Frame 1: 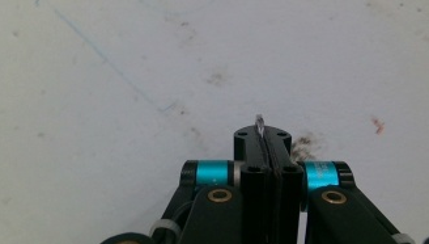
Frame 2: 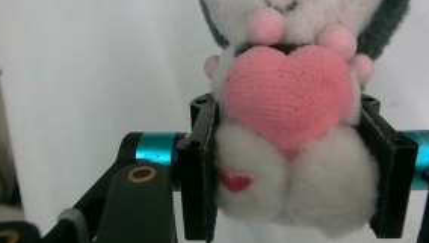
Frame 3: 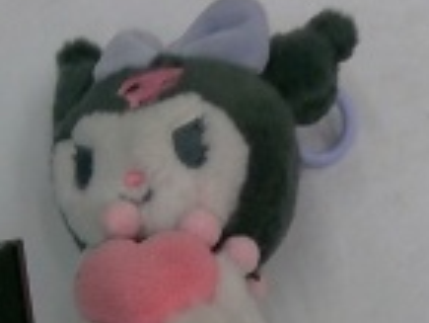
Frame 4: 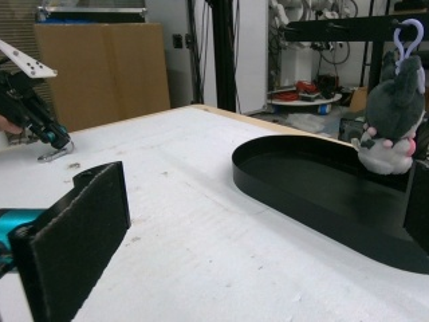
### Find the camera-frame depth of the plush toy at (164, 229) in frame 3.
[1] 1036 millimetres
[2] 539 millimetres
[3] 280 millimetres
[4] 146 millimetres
4

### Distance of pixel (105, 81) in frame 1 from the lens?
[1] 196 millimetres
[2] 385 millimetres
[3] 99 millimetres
1

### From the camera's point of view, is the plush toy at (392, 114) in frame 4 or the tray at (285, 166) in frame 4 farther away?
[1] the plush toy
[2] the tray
2

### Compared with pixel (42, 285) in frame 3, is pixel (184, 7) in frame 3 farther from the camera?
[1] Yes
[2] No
1

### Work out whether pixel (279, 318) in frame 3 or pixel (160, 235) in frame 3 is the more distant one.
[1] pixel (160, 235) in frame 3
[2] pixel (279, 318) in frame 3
2

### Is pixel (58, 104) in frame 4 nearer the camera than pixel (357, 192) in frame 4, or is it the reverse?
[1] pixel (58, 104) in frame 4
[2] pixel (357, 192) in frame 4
2

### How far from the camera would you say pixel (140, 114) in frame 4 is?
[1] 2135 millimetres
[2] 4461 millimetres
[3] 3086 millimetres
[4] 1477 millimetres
1

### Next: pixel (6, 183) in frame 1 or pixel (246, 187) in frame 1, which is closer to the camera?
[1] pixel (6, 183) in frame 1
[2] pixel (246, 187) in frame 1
2

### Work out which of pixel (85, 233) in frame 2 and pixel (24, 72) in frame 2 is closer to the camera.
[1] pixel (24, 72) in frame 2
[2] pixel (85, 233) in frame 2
2

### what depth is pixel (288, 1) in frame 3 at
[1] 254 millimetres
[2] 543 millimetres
1

